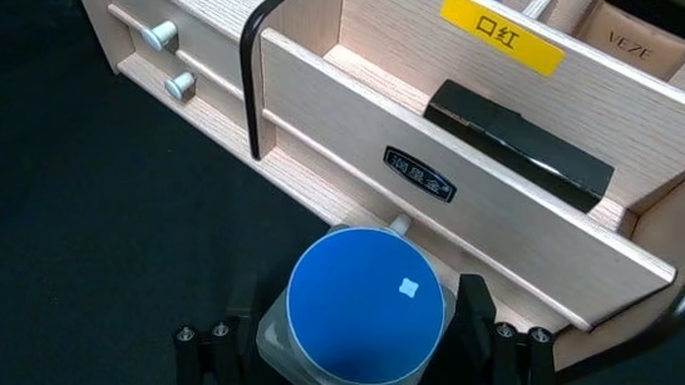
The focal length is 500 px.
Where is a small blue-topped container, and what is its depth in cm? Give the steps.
Position in the image: (364, 307)
Endpoints: (290, 276), (430, 360)
Size in the image = sqrt((430 - 290)^2 + (360 - 276)^2) = 163 px
Physical size: about 5.3 cm
Distance = focal length * physical size / size in the image = 500 * 5.3 / 163 = 16.3 cm
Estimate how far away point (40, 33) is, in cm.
30.5
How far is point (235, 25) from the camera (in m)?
0.20
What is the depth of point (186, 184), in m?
0.25
